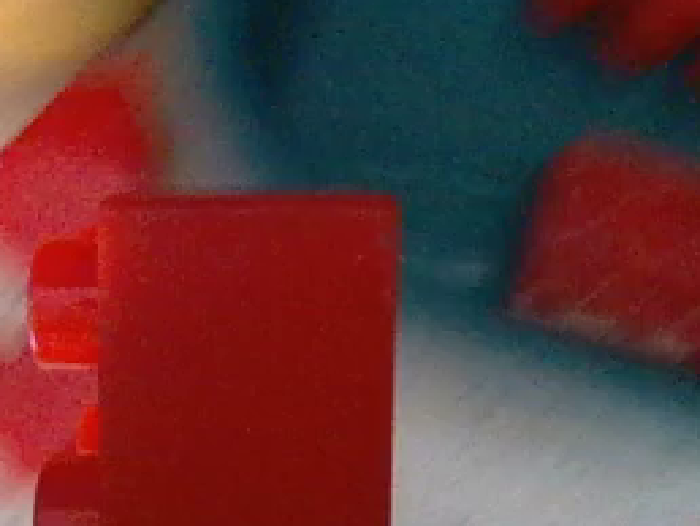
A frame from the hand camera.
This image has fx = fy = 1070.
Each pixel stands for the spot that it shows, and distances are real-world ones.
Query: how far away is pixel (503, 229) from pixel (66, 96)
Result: About 3.5 in.
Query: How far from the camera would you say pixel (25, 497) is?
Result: It's 7.8 in away.
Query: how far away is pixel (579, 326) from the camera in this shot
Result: That's 7.7 in.
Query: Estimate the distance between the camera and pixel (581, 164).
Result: Looks like 7.8 in.
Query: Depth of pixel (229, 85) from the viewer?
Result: Looks like 5.9 in.
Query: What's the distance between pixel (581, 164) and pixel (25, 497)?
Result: That's roughly 4.8 in.
